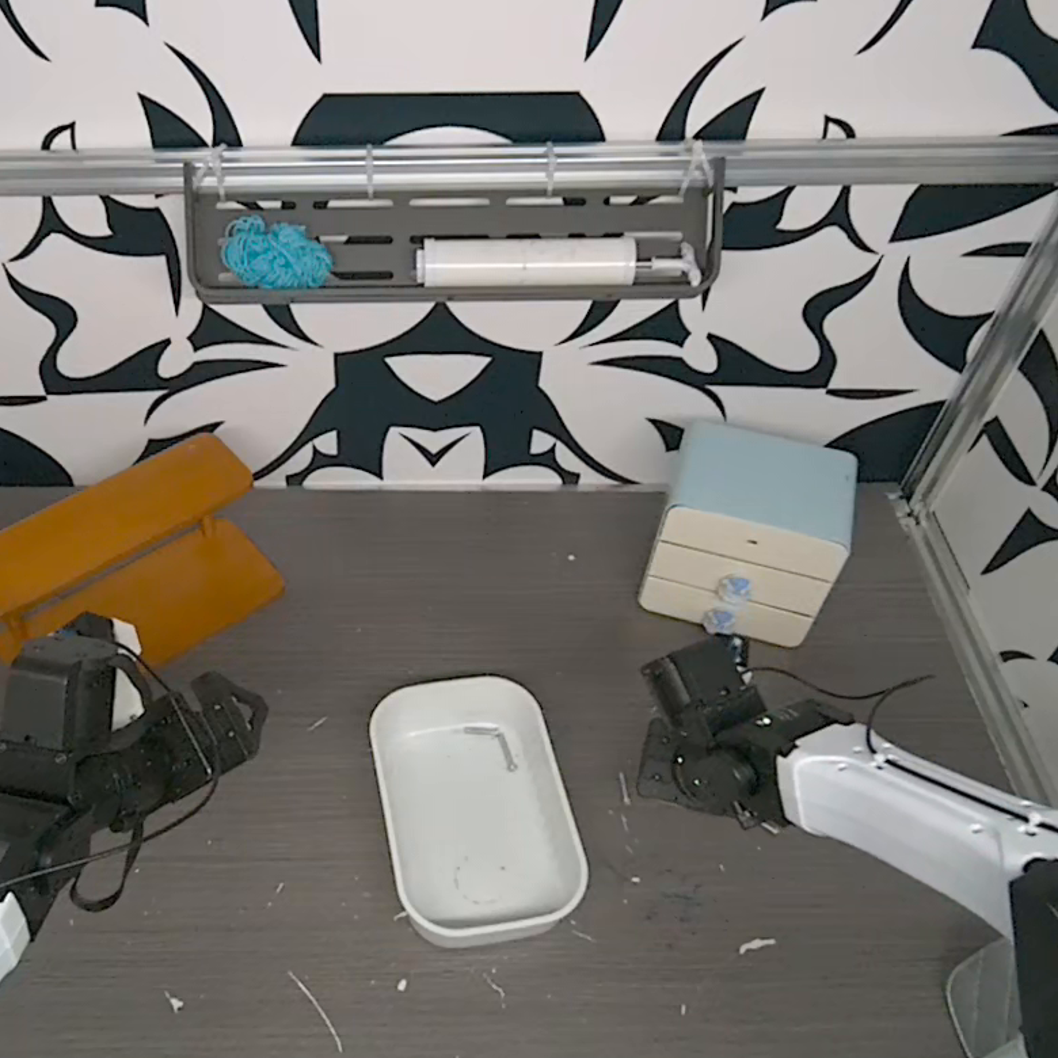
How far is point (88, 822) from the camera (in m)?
0.589
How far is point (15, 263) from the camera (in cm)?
102.8
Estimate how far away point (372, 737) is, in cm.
93.7
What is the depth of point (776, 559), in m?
1.006
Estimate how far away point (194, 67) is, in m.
0.892
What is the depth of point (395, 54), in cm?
88.1
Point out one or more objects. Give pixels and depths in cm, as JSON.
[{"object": "cream blue drawer box", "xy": [756, 520], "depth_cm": 98.9}, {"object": "white roll on rack", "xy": [441, 262], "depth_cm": 92.3}, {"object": "teal scrunchy sponge", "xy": [265, 254], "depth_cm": 92.3}]
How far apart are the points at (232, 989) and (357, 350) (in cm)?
65.4
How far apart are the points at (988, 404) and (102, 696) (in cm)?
102.2
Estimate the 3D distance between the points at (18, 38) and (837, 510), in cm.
85.0
